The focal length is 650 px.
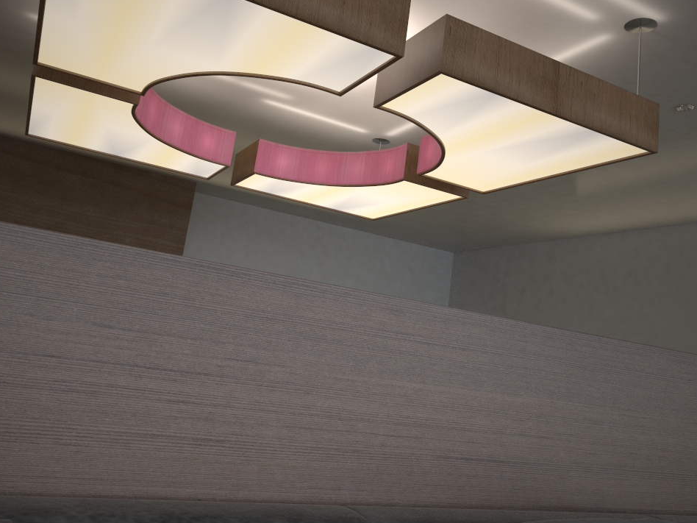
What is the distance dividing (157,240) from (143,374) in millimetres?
6038

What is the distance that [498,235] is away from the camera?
25.2ft

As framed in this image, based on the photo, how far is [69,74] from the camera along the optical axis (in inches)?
108

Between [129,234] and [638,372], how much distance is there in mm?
5946

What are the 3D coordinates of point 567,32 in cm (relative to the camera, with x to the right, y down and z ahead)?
(104, -108, 301)

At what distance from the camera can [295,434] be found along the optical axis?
1.19m

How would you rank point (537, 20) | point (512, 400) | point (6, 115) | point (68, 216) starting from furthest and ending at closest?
point (68, 216), point (6, 115), point (537, 20), point (512, 400)

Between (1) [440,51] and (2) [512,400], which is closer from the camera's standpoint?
(2) [512,400]

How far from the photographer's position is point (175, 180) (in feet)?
22.9

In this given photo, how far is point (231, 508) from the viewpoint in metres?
1.05

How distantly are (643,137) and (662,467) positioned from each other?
5.14 ft

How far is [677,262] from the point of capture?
611 centimetres

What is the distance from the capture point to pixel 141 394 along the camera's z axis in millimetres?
1071

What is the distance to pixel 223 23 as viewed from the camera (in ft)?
6.96

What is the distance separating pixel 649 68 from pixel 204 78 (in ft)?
8.63

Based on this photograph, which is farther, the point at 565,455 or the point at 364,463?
the point at 565,455

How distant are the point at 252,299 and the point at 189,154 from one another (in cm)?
278

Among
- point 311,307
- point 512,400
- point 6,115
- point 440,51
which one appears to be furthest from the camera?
point 6,115

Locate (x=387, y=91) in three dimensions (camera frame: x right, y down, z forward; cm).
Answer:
(16, -68, 258)

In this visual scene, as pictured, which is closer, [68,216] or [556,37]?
[556,37]

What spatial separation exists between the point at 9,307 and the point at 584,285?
679cm

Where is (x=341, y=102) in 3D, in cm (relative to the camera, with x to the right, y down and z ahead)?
(-5, -105, 424)

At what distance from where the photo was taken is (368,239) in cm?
863
